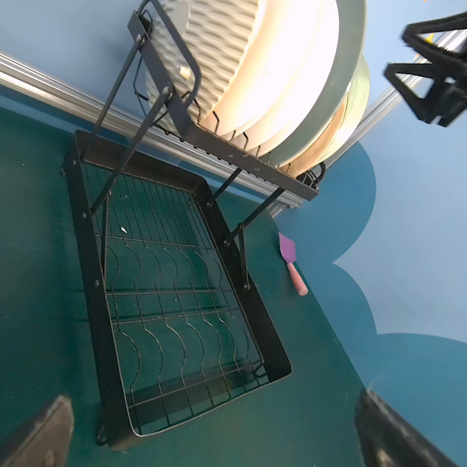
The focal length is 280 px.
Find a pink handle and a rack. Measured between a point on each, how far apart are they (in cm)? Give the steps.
Pink handle: pixel (301, 287), depth ≈ 71.4 cm
Rack: pixel (184, 335), depth ≈ 42.2 cm
Gap across the image ≈ 26.9 cm
Depth gap = 71.4 − 42.2 = 29.2 cm
Distance = √(gap across the image² + depth gap²) = √(26.9² + 29.2²) = 39.7 cm
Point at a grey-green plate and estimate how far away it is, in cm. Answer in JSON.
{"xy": [307, 136], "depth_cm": 30.0}
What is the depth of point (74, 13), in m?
0.396
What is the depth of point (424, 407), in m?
0.638
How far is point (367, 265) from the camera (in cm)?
74.6
